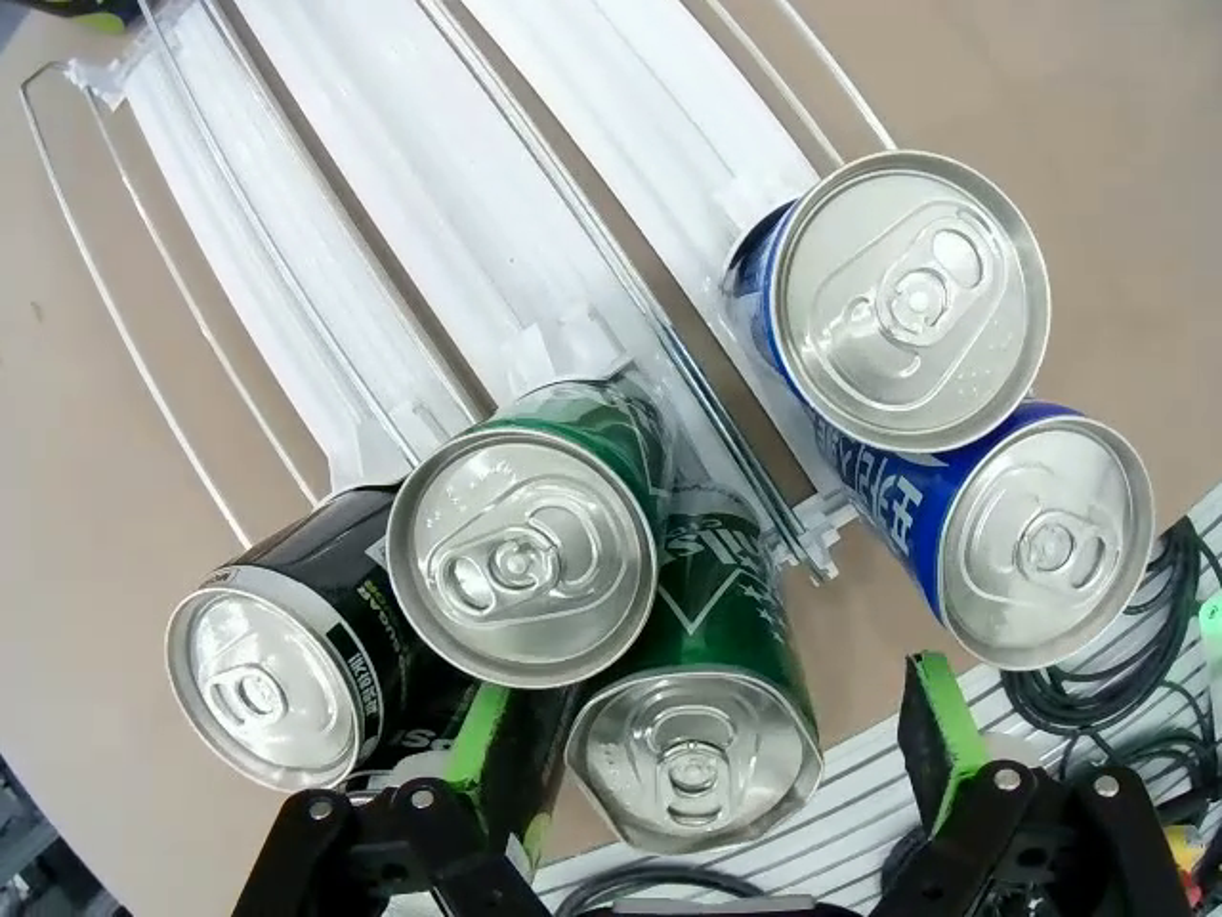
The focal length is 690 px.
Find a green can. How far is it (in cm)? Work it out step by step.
Pixel: (524, 533)
Edges: (388, 533), (659, 533)
Size in pixels = 659 - 388 = 271 px
Actual size ≈ 5.1 cm
Distance from the camera = focal length × actual size / size in pixels = 690 × 5.1 / 271 = 13.0 cm
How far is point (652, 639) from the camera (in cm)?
13.8
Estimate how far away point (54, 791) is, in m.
0.385
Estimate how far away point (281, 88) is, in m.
0.235
